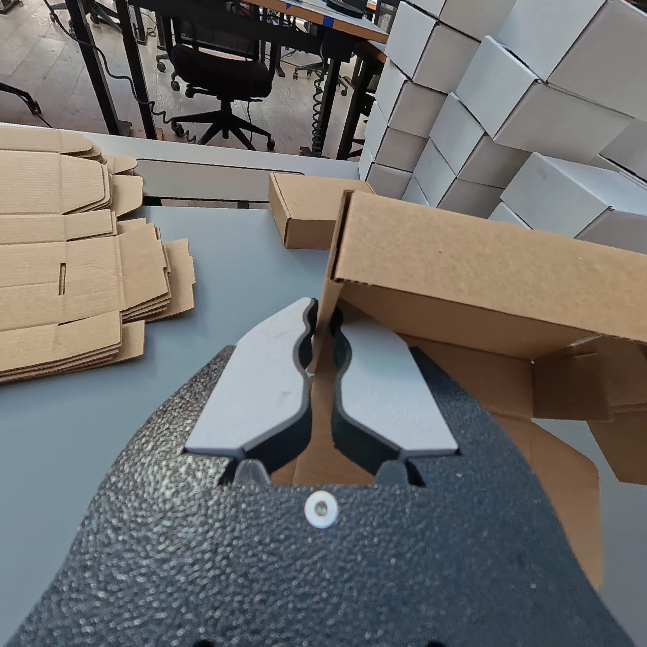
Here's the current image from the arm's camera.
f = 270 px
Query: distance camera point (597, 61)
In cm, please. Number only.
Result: 23.5
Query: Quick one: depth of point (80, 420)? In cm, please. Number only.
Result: 19.2
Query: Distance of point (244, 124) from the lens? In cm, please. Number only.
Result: 178.3
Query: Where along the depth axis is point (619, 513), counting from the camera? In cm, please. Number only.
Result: 24.6
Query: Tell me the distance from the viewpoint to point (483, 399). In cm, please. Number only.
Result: 17.7
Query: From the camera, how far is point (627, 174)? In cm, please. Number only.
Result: 34.0
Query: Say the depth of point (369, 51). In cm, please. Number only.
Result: 132.0
